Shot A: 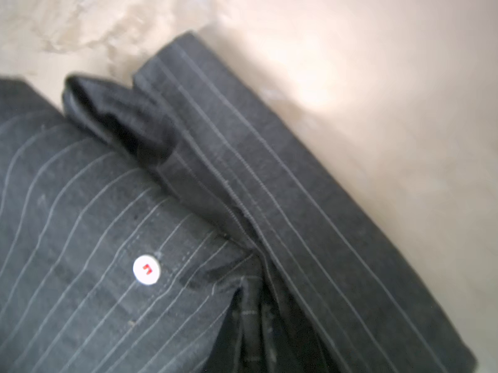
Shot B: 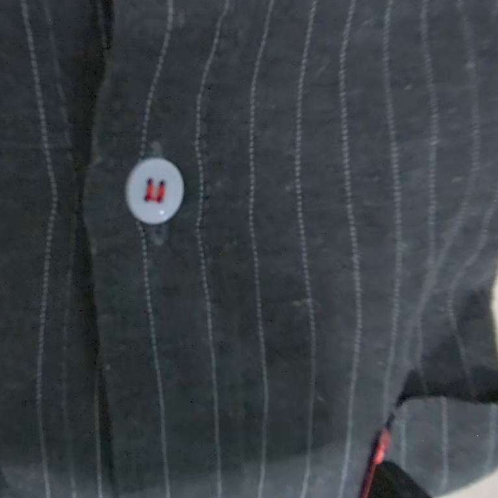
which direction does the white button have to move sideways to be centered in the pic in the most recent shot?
Right.
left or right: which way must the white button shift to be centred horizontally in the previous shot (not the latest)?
Right.
